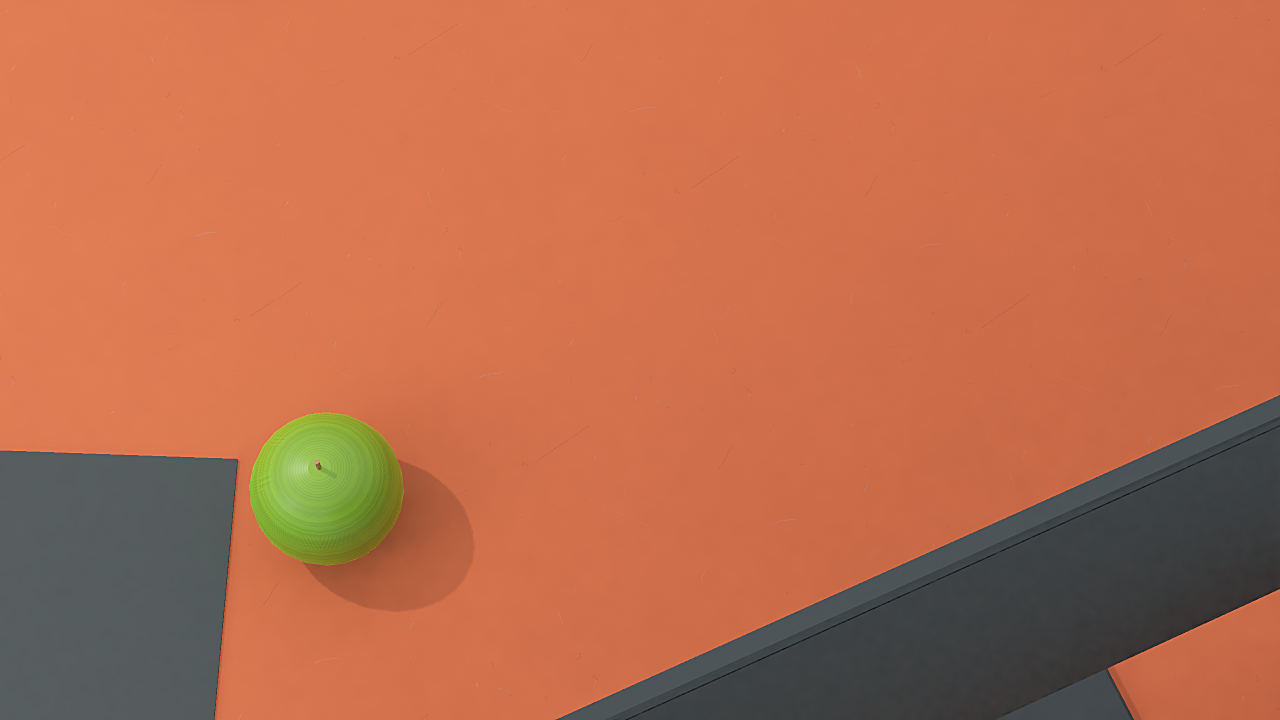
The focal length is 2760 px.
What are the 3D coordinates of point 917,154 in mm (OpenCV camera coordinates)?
(151, -112, 1506)

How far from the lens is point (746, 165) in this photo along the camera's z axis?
150.4 cm

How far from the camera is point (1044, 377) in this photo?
4.798ft

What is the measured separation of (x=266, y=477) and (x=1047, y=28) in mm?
502

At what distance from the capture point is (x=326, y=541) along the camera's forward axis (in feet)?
4.51

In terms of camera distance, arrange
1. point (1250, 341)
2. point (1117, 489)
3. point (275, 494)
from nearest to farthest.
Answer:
point (1117, 489), point (275, 494), point (1250, 341)

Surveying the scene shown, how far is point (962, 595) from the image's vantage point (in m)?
0.98

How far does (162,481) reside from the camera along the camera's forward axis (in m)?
1.44

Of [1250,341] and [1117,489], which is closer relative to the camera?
[1117,489]

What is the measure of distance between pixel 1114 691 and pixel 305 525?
41.5 centimetres

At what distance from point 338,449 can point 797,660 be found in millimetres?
466

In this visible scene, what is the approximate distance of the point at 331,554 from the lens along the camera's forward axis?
4.539ft

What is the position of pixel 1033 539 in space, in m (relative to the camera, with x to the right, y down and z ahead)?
(0.135, 0.062, 0.951)

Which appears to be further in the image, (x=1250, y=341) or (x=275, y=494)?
(x=1250, y=341)

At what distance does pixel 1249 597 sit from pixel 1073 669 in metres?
0.10

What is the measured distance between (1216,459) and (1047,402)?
0.49 meters

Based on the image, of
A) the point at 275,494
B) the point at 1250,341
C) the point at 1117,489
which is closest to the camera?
the point at 1117,489

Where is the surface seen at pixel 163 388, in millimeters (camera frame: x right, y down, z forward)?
(-252, 15, 1461)

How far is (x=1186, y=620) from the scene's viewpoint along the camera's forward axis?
1.27 m

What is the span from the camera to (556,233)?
4.890 feet

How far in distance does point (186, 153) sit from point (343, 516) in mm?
254

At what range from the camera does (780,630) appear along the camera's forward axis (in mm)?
928
